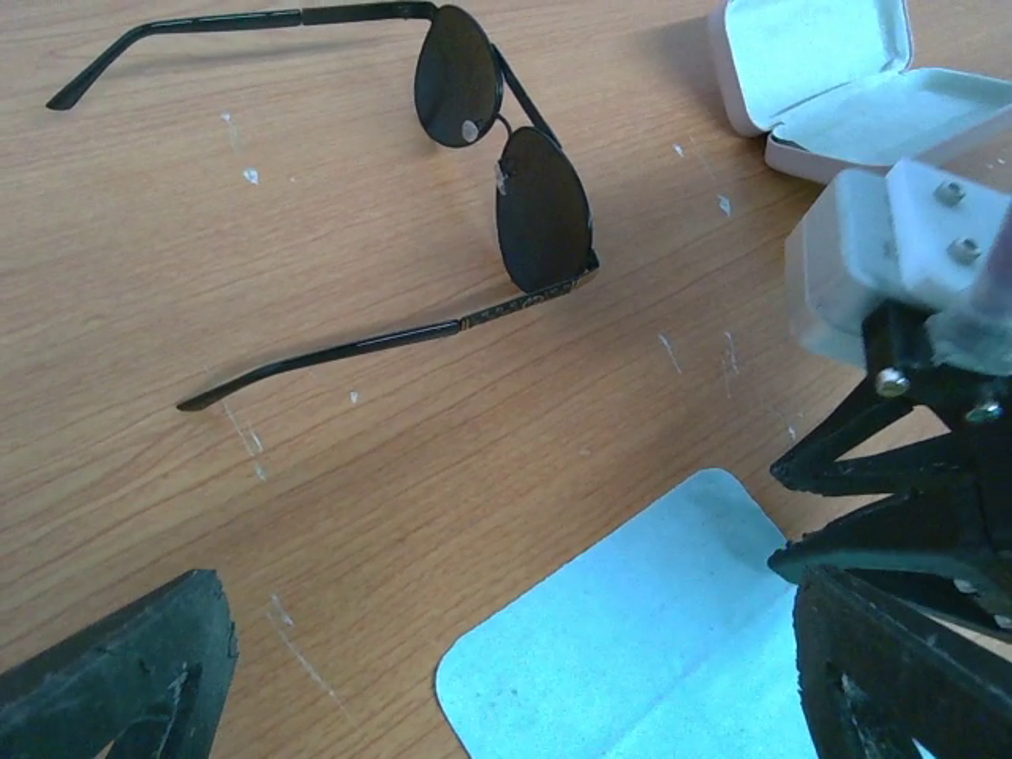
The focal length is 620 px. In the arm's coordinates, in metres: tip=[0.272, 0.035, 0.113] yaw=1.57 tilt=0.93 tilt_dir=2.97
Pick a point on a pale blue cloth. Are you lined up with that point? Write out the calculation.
Pale blue cloth: at (652, 649)
Where the gripper would land, going straight down: (435, 654)
Error right in the picture ~ 0.072 m
Error up in the picture ~ 0.002 m
Picture right, in the arm's axes = (cos(yaw), sin(yaw)) = (cos(1.57), sin(1.57)) = (0.001, 1.000)
Picture up, in the arm's axes = (-sin(yaw), cos(yaw)) = (-1.000, 0.001)
Move = error right * picture right + error up * picture up = 0.072 * (0.001, 1.000) + 0.002 * (-1.000, 0.001) = (-0.002, 0.072) m
Target = tip + move = (0.272, 0.035) + (-0.002, 0.072) = (0.270, 0.107) m
Distance to move = sqrt((-0.002)**2 + 0.072**2) = 0.072 m
Lined up (within 0.02 m)? 0.072 >= 0.02, so no
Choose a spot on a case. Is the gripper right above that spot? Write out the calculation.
Case: at (816, 75)
Where the gripper would land, going straight down: (435, 654)
Error right in the picture ~ 0.197 m
Error up in the picture ~ 0.297 m
Picture right, in the arm's axes = (cos(yaw), sin(yaw)) = (cos(1.57), sin(1.57)) = (0.001, 1.000)
Picture up, in the arm's axes = (-sin(yaw), cos(yaw)) = (-1.000, 0.001)
Move = error right * picture right + error up * picture up = 0.197 * (0.001, 1.000) + 0.297 * (-1.000, 0.001) = (-0.297, 0.197) m
Target = tip + move = (0.272, 0.035) + (-0.297, 0.197) = (-0.025, 0.232) m
Distance to move = sqrt((-0.297)**2 + 0.197**2) = 0.356 m
Lined up (within 0.02 m)? 0.356 >= 0.02, so no
